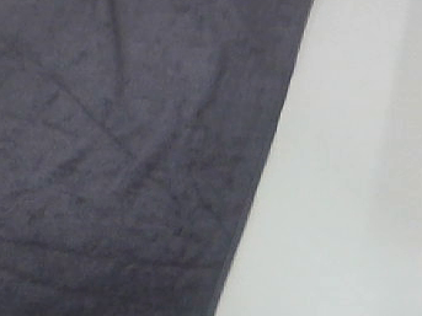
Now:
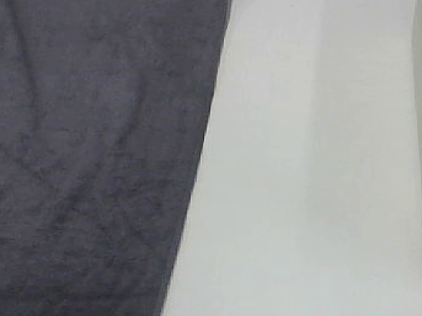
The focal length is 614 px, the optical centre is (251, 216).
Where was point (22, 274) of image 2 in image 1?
[96, 234]
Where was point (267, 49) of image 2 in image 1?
[352, 31]
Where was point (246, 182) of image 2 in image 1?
[318, 165]
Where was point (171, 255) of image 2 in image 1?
[238, 229]
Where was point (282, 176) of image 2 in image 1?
[355, 162]
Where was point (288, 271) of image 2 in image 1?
[352, 257]
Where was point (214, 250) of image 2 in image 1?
[280, 229]
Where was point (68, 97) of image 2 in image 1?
[151, 66]
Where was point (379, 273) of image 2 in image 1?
out of view
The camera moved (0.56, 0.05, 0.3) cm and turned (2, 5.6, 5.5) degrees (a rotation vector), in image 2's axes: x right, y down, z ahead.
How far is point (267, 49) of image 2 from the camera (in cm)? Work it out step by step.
Same point in image 1: (352, 31)
Lens distortion: small
Without the rotation = (352, 31) rotated by (-2, -5.6, -5.5) degrees = (274, 50)
Parallax in x = 274 - 267 = 7 px, too small to triangulate
Estimated depth ~ 56.7 cm
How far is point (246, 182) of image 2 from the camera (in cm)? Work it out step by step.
Same point in image 1: (318, 165)
Lens distortion: small
Without the rotation = (318, 165) rotated by (-2, -5.6, -5.5) degrees = (254, 183)
Parallax in x = 254 - 246 = 8 px, too small to triangulate
Estimated depth ~ 46.5 cm
